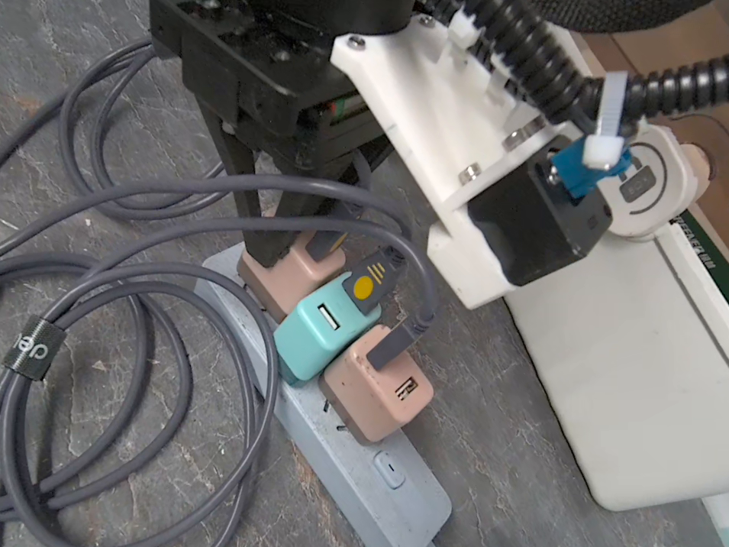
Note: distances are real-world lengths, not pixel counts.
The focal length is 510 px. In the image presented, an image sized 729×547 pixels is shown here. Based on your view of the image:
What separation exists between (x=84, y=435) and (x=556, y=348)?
0.294 metres

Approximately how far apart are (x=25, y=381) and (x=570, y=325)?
0.310m

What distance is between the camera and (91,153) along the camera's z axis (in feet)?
0.956

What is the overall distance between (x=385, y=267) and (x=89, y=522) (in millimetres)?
160

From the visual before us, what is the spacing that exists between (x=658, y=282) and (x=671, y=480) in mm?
108

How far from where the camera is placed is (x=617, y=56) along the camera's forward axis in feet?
1.053

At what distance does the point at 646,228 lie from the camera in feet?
0.948

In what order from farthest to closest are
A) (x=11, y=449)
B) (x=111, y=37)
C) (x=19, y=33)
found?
1. (x=111, y=37)
2. (x=19, y=33)
3. (x=11, y=449)

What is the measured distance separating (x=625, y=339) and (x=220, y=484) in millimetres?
246

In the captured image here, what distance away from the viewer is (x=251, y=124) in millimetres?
173

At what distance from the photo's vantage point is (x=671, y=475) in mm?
297

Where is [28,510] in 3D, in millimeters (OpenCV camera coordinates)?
(-131, 86, 185)

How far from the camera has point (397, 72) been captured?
0.166 meters

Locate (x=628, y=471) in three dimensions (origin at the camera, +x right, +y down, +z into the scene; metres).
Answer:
(0.165, 0.117, 0.319)

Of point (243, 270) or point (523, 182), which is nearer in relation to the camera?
point (523, 182)

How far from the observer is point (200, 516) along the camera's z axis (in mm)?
217

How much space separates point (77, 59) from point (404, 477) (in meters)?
0.302

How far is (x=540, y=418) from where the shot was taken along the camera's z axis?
1.192 ft

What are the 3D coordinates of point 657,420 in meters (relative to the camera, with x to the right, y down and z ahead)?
(0.170, 0.081, 0.301)

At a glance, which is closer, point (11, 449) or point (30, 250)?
point (11, 449)

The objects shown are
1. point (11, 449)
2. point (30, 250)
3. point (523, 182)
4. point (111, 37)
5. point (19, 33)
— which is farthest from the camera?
point (111, 37)

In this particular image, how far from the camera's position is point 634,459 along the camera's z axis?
1.034ft

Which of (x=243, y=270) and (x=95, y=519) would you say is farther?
(x=243, y=270)
